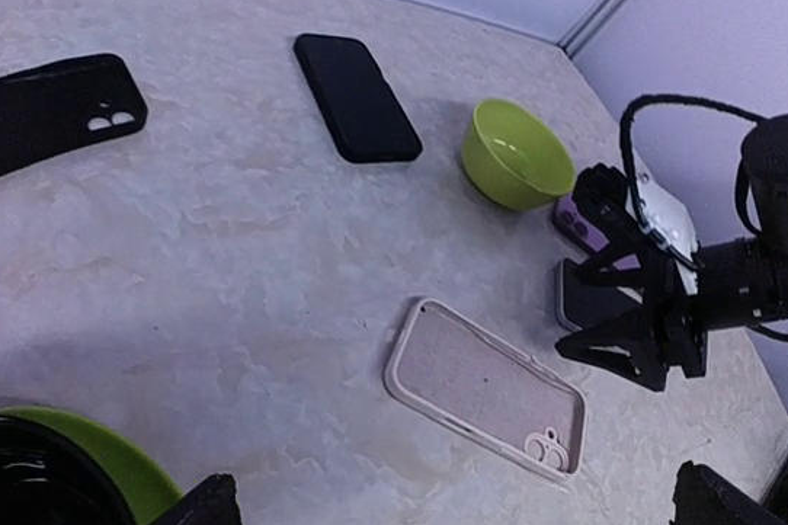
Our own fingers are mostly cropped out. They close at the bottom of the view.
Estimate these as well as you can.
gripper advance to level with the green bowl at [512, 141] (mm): 418
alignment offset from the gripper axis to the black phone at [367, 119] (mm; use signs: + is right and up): -68, 4
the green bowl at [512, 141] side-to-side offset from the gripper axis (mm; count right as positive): 60
